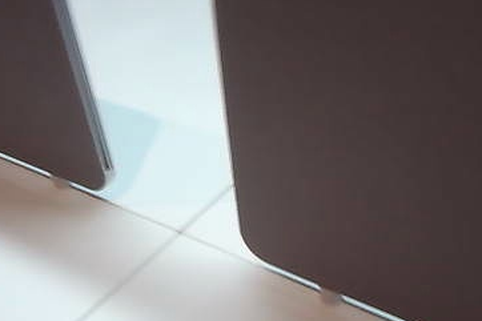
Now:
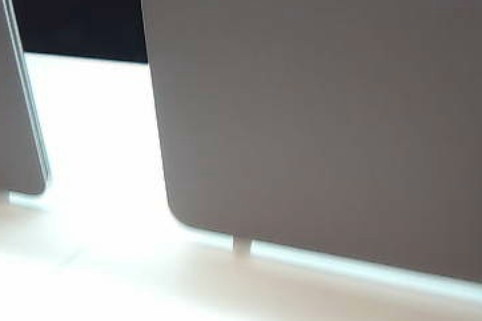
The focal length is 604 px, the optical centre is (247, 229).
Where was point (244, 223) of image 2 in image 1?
[332, 268]
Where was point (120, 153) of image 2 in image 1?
[205, 120]
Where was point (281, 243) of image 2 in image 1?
[381, 303]
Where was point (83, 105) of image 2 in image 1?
[175, 45]
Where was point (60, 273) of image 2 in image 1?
[107, 303]
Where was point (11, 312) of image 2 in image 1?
out of view
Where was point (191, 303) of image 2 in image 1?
out of view
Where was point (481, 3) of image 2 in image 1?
out of view
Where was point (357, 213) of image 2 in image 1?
out of view
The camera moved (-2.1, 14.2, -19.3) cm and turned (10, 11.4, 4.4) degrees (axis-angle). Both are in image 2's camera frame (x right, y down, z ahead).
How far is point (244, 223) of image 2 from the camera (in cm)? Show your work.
Match in image 1: (332, 268)
Lens distortion: small
With the camera's turn undone = (332, 268) rotated by (-10, -11.4, -4.4) degrees = (219, 373)
Parallax in y = 373 − 223 = 150 px
Pixels from centre = 373 − 229 = 144 px
Depth = (focal length × move down − pixels from centre × move ahead) / parallax = (604 × 14.2 − 144 × (-19.3)) / 150 = (8576.8 − (-2779.2)) / 150 = 11356 / 150 = 75.7 cm
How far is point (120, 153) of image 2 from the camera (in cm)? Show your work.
Match in image 1: (205, 120)
Lens distortion: small
With the camera's turn undone = (205, 120) rotated by (-10, -11.4, -4.4) degrees = (78, 233)
Parallax in y = 233 − 153 = 80 px
Pixels from centre = 233 − 229 = 4 px
Depth = (focal length × move down − pixels from centre × move ahead) / parallax = (604 × 14.2 − 4 × (-19.3)) / 80 = (8576.8 − (-77.2)) / 80 = 8654 / 80 = 108.2 cm
